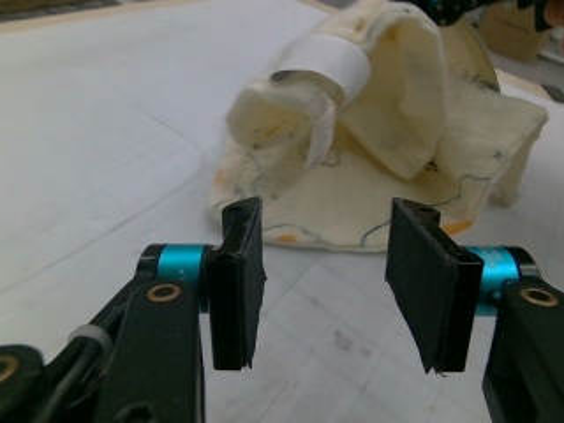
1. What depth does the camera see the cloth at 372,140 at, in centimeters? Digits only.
22.2
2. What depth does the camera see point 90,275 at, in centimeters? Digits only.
15.9
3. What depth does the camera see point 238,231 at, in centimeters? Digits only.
8.5
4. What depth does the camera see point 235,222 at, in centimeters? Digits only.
9.0
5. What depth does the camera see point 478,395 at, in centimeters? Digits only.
14.6
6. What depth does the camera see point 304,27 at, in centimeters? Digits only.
42.8
